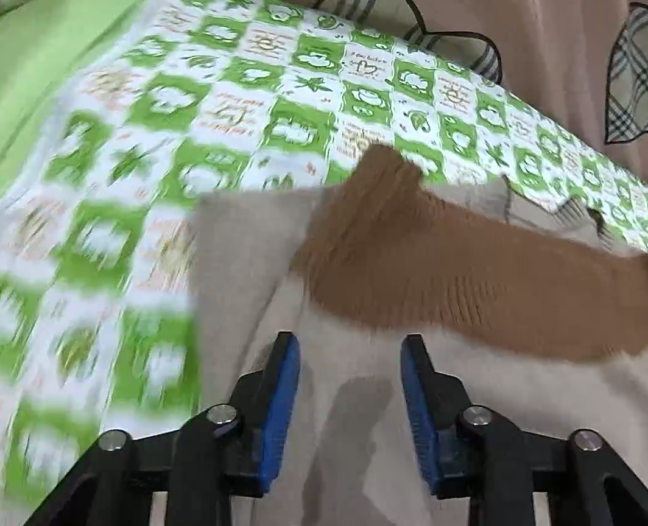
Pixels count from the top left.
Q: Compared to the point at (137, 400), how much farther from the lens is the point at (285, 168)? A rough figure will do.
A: 3 in
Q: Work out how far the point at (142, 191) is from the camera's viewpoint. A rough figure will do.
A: 6 in
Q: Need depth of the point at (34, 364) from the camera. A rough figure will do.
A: 4 in
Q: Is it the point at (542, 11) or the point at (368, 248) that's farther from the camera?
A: The point at (542, 11)
